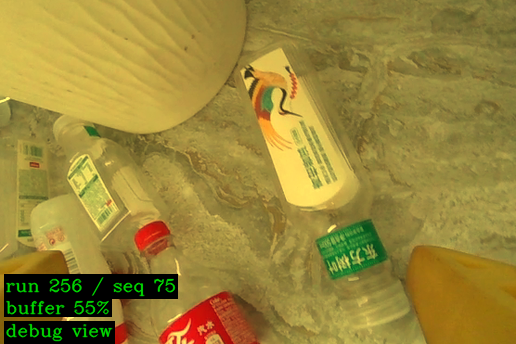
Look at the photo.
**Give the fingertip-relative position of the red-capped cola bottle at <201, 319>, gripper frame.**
left: 0.024 meters, down: 0.154 meters, forward: 0.101 meters

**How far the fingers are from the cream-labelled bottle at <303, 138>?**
about 0.163 meters

